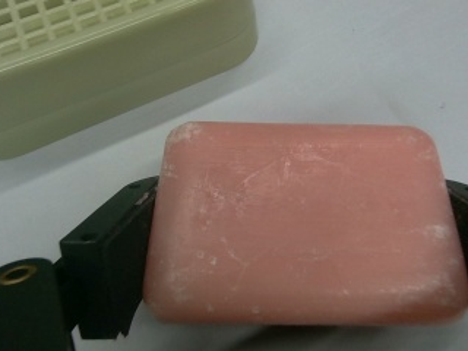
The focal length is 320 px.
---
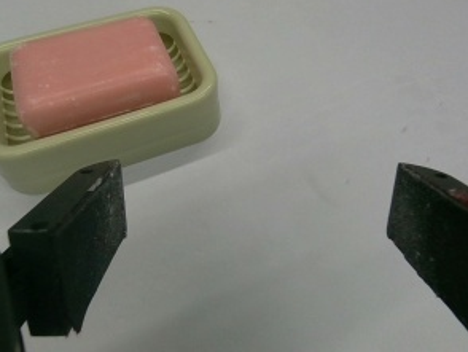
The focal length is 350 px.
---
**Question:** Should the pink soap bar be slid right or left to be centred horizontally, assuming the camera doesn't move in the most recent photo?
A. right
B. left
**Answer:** A

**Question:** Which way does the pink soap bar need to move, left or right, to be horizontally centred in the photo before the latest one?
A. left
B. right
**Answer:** A

